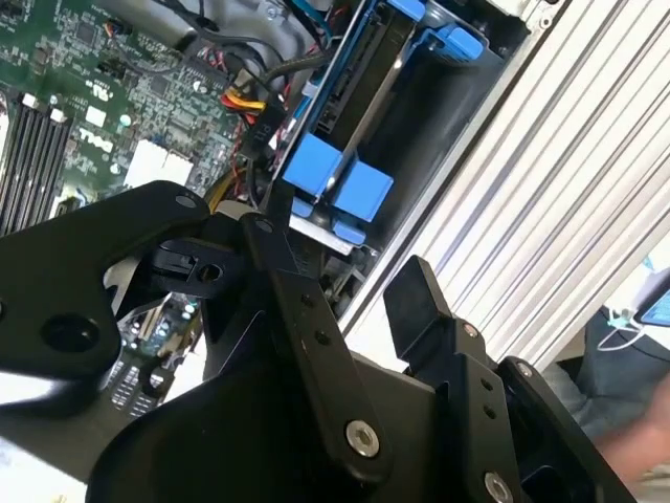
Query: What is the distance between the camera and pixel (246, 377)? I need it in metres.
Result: roughly 0.074 m
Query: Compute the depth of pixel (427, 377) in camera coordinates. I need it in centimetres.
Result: roughly 11.1 cm
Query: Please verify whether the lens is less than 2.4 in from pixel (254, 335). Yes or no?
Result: no
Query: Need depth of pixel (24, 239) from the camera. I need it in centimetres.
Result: roughly 7.0 cm
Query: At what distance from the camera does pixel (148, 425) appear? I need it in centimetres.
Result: roughly 5.8 cm
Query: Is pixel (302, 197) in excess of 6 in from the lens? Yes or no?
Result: yes
